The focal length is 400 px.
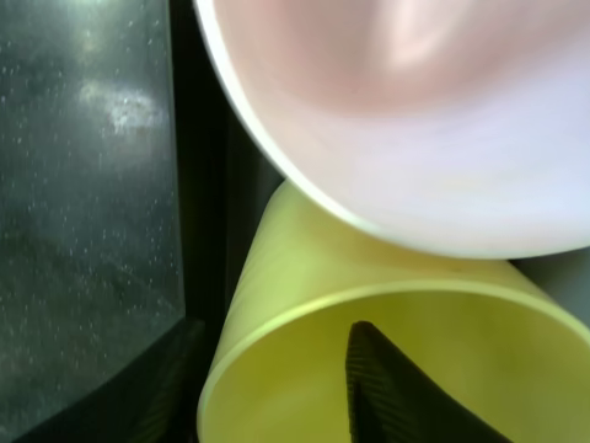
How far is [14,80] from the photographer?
11.8cm

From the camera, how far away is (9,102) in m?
0.12

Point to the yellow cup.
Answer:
(363, 263)

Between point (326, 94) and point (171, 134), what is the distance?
0.169ft

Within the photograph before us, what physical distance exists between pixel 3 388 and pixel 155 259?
12.5 cm

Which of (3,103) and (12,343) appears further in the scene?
(12,343)

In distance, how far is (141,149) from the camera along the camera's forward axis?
130 millimetres

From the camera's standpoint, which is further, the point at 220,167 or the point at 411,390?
the point at 220,167

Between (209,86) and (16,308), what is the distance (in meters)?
0.13

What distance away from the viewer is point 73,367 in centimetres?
18.3

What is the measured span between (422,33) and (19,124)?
0.13 m

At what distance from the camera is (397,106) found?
0.386ft

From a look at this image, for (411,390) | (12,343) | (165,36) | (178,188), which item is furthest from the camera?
(12,343)

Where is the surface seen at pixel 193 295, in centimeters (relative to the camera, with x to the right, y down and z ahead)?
(-4.1, 3.0, 15.8)

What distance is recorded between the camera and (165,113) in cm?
12.5

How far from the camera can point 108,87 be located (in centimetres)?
12.0

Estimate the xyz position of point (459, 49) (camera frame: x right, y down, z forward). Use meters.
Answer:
(0.045, -0.048, 0.115)

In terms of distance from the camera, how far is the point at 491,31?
110 millimetres
